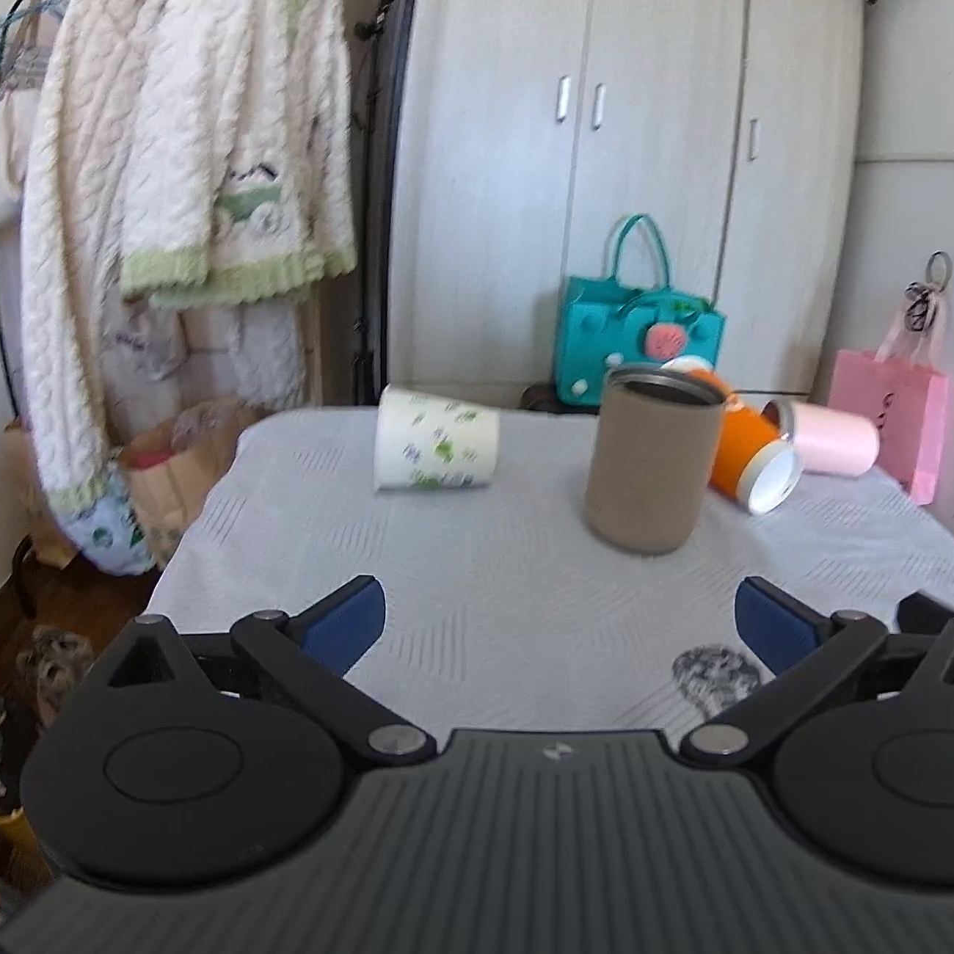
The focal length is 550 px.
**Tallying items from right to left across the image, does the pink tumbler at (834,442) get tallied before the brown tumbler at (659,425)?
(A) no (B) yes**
B

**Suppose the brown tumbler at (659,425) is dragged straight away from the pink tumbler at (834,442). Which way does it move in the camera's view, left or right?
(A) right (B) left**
B

